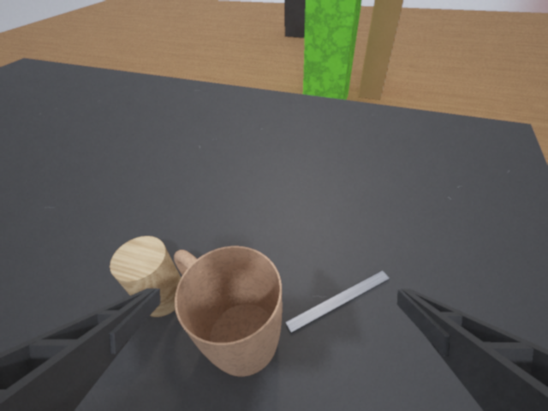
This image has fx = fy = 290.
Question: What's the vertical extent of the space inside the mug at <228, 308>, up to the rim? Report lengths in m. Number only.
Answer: 0.085

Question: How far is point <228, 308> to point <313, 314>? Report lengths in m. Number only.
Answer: 0.080

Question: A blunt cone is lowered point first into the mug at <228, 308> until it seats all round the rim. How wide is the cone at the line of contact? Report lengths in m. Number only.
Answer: 0.069

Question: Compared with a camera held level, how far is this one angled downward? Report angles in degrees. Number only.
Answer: 46

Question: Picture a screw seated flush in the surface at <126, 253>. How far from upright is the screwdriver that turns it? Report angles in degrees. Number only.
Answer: 0

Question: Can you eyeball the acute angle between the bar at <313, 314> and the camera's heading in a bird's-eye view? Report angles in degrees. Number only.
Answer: 65

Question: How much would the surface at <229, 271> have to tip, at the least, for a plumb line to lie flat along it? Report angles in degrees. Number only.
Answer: 2

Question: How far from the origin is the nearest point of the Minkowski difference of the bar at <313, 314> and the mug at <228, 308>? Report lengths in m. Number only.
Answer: 0.009

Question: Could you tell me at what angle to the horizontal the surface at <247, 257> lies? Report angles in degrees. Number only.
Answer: 90

